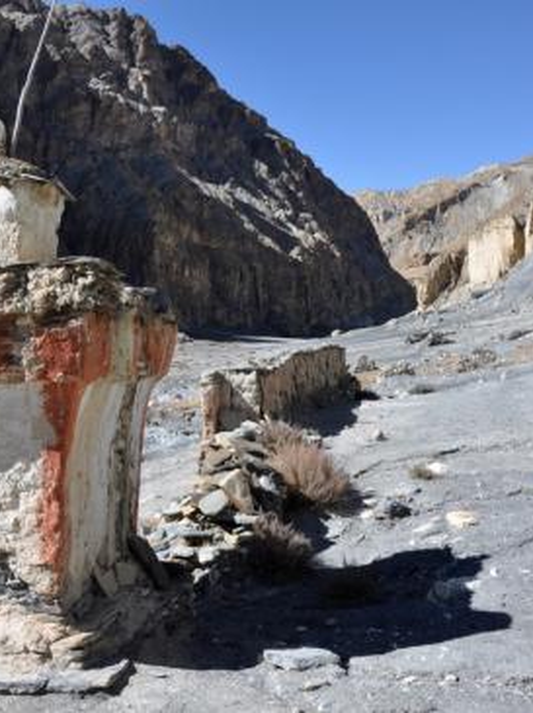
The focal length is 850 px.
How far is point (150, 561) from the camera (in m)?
5.293
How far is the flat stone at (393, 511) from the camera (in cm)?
788.3
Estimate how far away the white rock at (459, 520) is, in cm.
725.4
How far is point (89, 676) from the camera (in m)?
3.938
